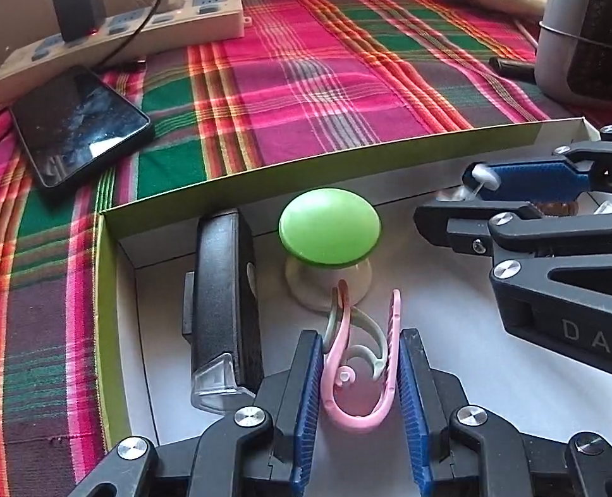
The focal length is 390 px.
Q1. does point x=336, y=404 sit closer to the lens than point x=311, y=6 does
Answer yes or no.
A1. Yes.

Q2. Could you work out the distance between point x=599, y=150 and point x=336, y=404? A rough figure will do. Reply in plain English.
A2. Looks like 0.13 metres.

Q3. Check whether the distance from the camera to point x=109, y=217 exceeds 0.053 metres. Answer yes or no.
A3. Yes.

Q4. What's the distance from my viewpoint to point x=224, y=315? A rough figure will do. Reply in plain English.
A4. Point x=224, y=315 sits about 0.11 metres away.

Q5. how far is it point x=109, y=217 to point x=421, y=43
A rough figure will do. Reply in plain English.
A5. They're about 0.29 metres apart.

